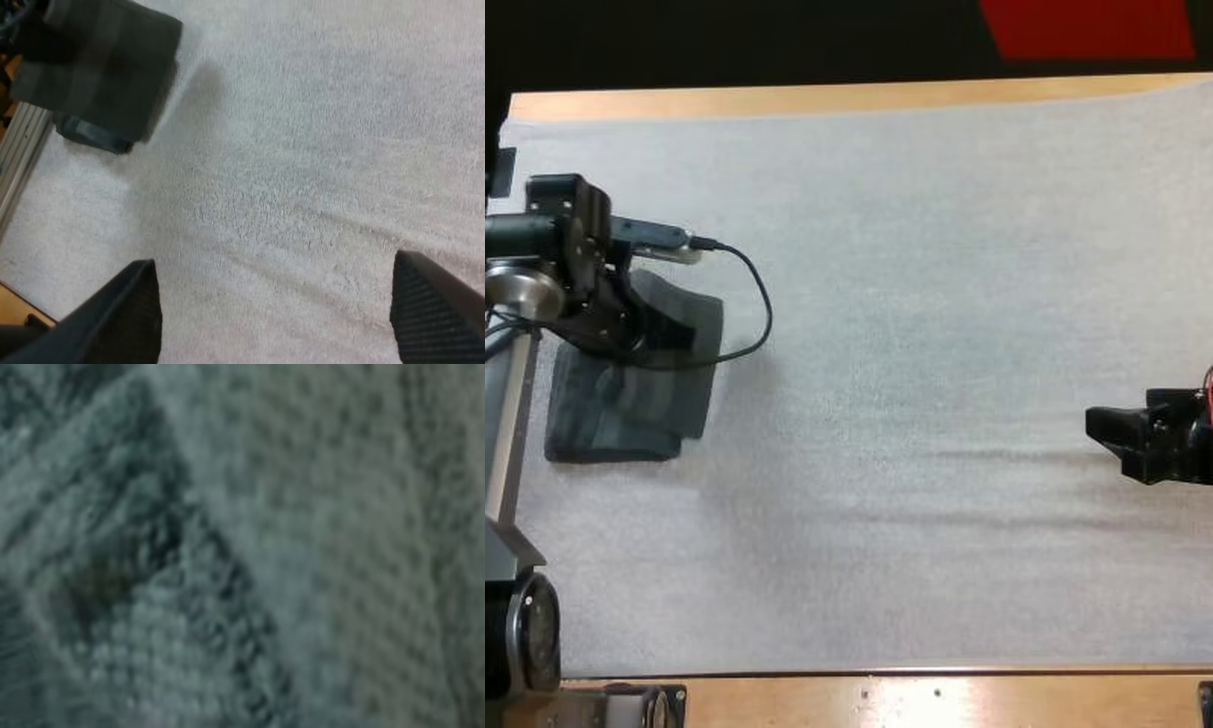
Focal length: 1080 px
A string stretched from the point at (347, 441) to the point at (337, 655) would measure 0.6 inches.
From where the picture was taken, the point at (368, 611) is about 2.8 inches away.
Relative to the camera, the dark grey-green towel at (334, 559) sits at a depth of 2.8 inches.
